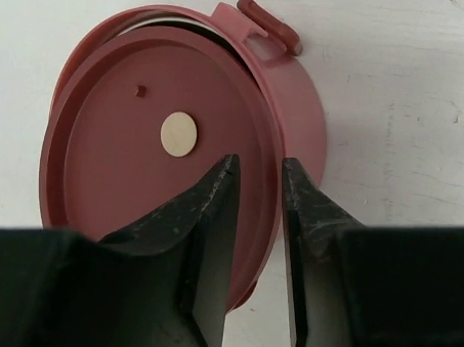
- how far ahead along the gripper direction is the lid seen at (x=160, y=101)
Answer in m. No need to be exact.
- 0.05 metres.
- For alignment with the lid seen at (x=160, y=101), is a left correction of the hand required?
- Yes.
